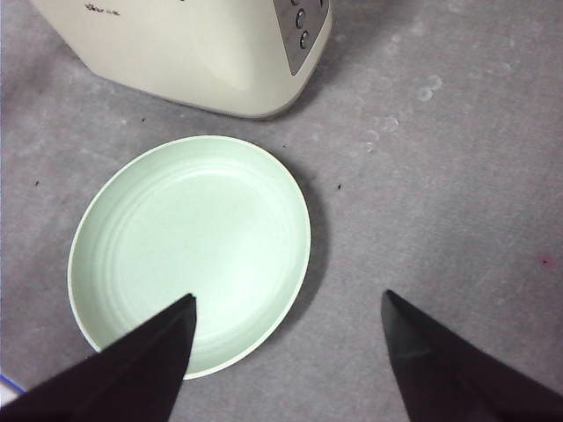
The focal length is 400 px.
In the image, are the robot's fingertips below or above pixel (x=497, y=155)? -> below
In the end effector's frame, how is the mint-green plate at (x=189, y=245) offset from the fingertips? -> 8.5 cm left, 7.9 cm down, 20.1 cm forward
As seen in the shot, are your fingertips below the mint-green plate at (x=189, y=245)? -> yes
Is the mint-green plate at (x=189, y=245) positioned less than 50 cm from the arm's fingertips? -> yes
